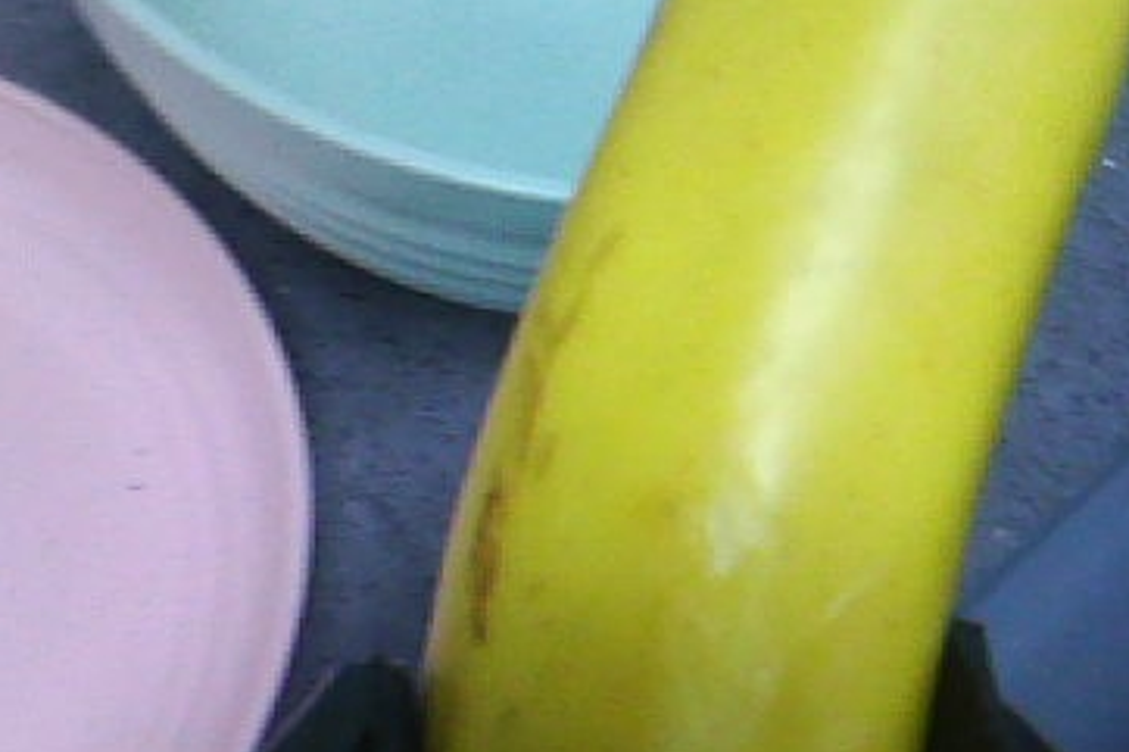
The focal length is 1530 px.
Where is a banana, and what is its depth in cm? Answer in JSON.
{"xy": [712, 519], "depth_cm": 10.4}
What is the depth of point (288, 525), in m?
0.26
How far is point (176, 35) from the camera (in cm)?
20.4
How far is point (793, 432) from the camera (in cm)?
10.5
